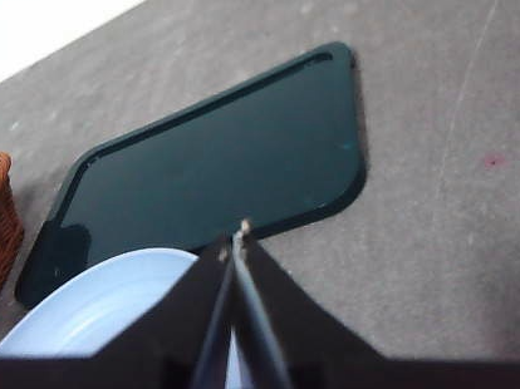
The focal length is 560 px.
- Measure how far the plate located at (103,305) is from the gripper's fingertips. Report lengths in cm. Just the number.
= 22.8
